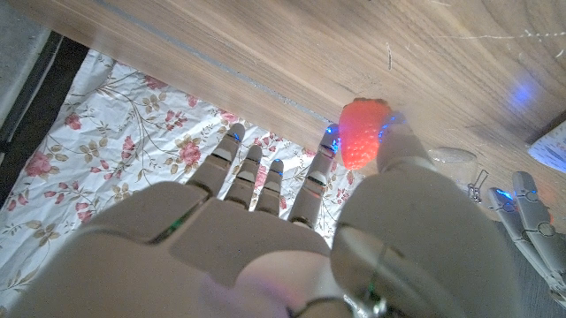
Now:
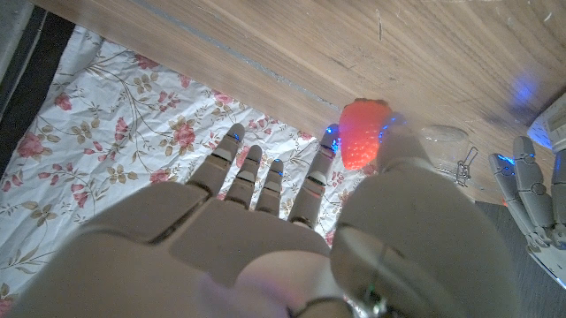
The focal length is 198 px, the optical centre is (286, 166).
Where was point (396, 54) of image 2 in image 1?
[405, 82]
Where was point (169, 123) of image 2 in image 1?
[175, 141]
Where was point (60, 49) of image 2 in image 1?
[73, 72]
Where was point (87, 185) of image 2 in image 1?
[92, 203]
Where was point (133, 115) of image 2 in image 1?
[141, 133]
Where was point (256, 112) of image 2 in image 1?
[261, 130]
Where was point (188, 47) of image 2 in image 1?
[198, 70]
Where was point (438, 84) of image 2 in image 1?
[446, 110]
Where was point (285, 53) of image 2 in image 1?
[293, 78]
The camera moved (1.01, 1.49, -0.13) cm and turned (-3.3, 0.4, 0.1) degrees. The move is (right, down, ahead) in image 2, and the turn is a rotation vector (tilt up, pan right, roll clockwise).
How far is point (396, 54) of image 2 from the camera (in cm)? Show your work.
Same point in image 1: (405, 82)
Lens distortion: small, but non-square pixels can throw off triangulation
Depth: about 22.5 cm
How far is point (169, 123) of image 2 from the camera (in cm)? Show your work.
Same point in image 1: (175, 141)
Lens distortion: small
Corrected for the turn = (175, 141) rotated by (3.3, -0.4, -0.1) degrees = (172, 129)
Disparity in y = 129 - 123 = 6 px, too small to triangulate
Depth: about 54.3 cm
